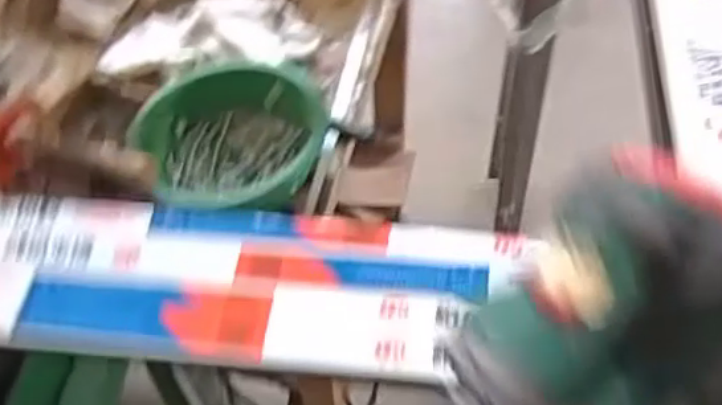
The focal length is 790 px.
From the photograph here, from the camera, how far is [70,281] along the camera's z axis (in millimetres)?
486

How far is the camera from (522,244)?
1.599 ft

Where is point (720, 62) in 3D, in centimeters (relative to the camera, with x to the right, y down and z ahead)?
(25.6, -10.0, 57.8)

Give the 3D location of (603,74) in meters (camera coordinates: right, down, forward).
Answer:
(0.469, -0.247, 1.556)

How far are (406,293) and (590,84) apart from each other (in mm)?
1205

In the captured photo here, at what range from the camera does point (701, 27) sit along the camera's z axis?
60.3cm

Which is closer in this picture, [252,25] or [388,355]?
[388,355]

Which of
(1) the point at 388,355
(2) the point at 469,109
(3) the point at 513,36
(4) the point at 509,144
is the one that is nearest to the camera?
(1) the point at 388,355

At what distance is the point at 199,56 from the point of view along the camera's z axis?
3.262ft

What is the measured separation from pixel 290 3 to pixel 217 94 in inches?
8.02

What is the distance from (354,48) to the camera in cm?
107.4

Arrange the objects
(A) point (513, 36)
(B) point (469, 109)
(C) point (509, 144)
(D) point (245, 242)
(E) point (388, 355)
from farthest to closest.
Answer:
1. (B) point (469, 109)
2. (C) point (509, 144)
3. (A) point (513, 36)
4. (D) point (245, 242)
5. (E) point (388, 355)

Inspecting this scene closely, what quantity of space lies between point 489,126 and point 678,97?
107.2cm

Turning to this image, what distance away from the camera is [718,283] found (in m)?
0.175

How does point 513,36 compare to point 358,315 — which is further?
point 513,36

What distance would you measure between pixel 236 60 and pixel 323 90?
122mm

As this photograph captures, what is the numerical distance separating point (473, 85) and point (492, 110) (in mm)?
71

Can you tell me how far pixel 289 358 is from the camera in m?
0.441

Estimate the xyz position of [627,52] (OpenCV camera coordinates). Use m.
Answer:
(0.508, -0.287, 1.537)

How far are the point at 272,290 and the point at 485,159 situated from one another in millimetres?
1243

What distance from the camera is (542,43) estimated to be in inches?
38.15

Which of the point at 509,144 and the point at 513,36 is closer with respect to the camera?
the point at 513,36

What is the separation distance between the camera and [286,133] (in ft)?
3.176
